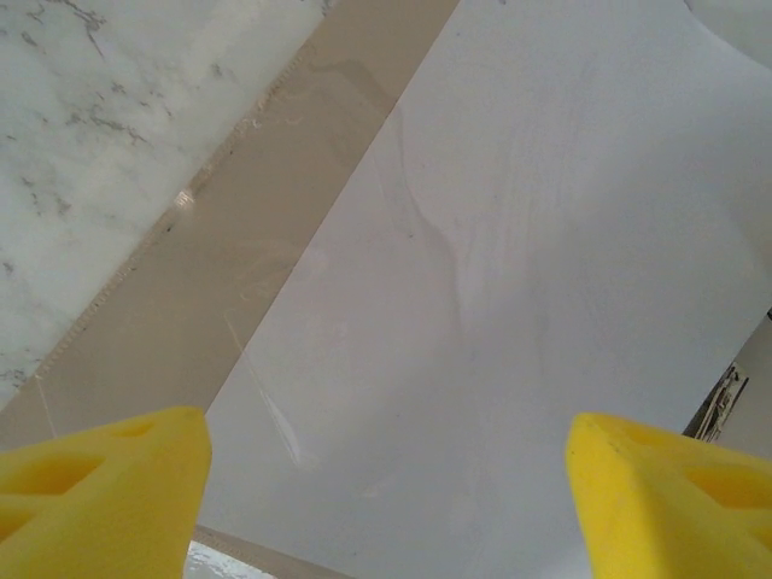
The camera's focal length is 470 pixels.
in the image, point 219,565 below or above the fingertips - Below.
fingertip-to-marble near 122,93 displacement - 83 mm to the left, 54 mm up and 84 mm forward.
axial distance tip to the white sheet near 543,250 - 123 mm.
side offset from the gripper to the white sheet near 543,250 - 67 mm to the right.
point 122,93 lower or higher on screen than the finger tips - Higher.
